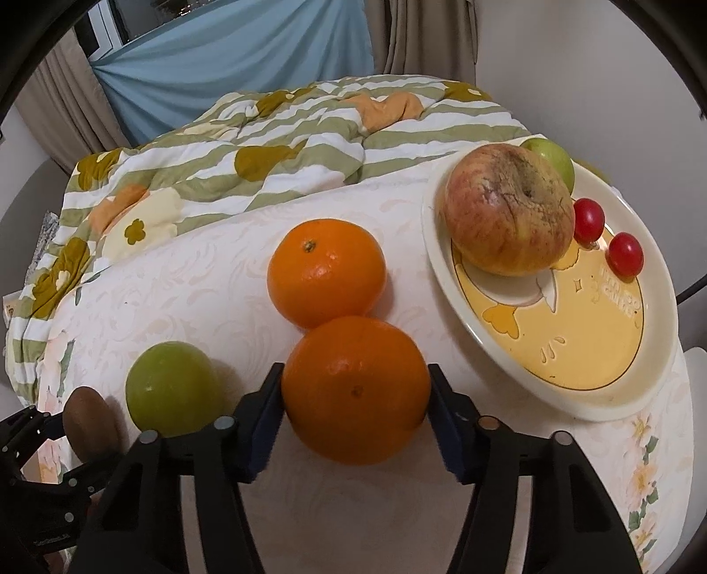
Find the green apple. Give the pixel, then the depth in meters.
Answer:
(172, 387), 0.093 meters

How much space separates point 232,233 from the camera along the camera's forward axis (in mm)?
191

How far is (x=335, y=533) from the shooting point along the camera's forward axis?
94 millimetres

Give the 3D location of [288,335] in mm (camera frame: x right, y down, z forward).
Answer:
(-36, 19, 146)

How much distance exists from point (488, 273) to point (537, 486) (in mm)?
116

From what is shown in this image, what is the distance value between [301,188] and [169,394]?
378 mm

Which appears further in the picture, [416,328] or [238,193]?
[238,193]

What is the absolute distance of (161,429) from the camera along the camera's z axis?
0.292 ft

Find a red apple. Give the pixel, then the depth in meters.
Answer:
(507,212), 0.094 meters

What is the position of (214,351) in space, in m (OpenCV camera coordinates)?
(-0.084, 0.030, 0.147)

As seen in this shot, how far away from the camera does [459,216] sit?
112 millimetres

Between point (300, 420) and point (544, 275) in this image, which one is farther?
point (544, 275)

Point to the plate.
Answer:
(653, 379)

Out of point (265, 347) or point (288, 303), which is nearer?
point (288, 303)

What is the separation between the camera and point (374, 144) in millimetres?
556

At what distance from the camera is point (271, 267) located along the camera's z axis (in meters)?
0.125

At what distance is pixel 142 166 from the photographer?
533 mm

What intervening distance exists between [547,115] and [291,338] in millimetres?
989

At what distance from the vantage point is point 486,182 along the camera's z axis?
9.7cm

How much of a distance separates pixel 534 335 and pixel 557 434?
0.238 ft
